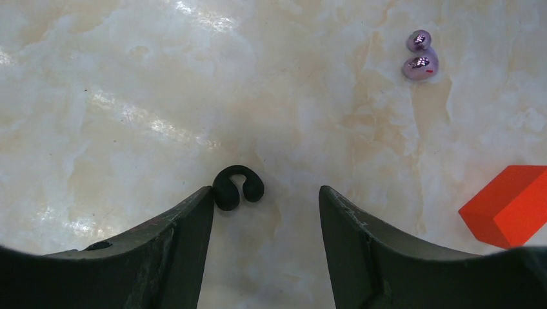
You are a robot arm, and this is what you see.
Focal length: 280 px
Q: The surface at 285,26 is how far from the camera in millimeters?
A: around 161 mm
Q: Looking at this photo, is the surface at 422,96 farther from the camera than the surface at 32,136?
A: yes
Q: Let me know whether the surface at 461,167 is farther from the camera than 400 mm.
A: no
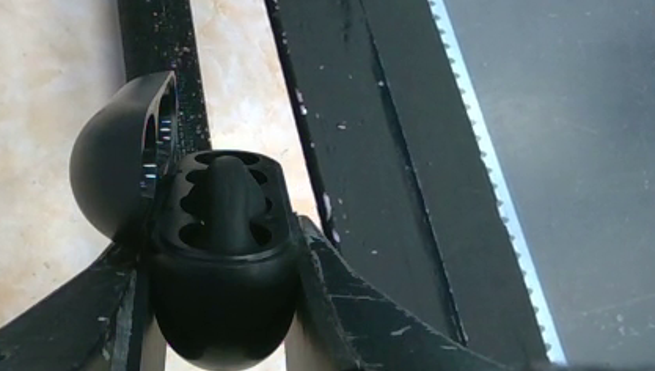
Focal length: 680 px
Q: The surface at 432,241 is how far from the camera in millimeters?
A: around 414 mm
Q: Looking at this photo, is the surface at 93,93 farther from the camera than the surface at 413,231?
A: no
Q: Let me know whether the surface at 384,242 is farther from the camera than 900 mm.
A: no
